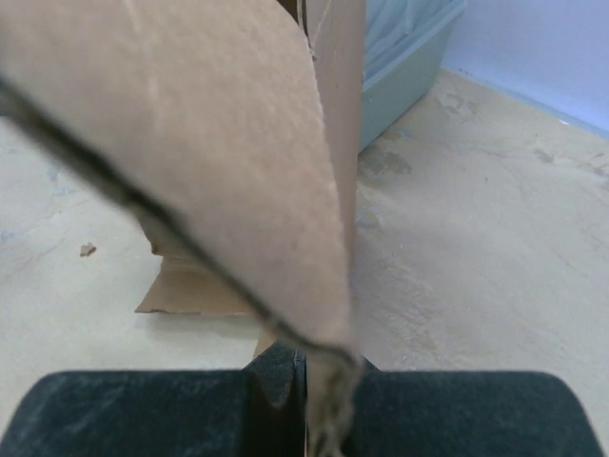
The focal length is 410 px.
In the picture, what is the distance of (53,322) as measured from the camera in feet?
1.218

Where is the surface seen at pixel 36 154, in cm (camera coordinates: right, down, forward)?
(-32.2, -8.9, 50.3)

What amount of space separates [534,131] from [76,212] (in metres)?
0.520

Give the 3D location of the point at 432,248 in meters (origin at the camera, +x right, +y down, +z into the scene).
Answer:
(0.122, 0.020, 0.389)

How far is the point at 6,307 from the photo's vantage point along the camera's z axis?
0.383m

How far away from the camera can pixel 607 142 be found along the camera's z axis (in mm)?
455

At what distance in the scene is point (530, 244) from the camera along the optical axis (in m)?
0.385

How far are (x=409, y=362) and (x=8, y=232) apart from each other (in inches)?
16.57

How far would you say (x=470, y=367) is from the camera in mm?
323

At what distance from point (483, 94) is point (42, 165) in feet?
1.785

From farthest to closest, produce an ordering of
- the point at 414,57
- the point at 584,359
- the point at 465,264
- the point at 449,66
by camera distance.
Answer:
1. the point at 449,66
2. the point at 414,57
3. the point at 465,264
4. the point at 584,359

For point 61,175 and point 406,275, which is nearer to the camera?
point 406,275

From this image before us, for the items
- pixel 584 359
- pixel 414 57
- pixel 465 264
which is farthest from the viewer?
pixel 414 57

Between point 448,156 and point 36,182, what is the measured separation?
467mm

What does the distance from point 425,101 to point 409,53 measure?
133 mm

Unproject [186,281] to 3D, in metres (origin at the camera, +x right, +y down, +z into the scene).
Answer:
(-0.106, 0.047, 0.372)

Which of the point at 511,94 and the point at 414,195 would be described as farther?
the point at 511,94

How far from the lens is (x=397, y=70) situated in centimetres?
40.0

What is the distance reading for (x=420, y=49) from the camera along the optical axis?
410mm

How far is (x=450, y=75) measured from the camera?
54.1 cm

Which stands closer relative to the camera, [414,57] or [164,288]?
[164,288]

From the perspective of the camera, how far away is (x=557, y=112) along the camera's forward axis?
48.9 cm

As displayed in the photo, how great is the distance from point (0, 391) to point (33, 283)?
100mm
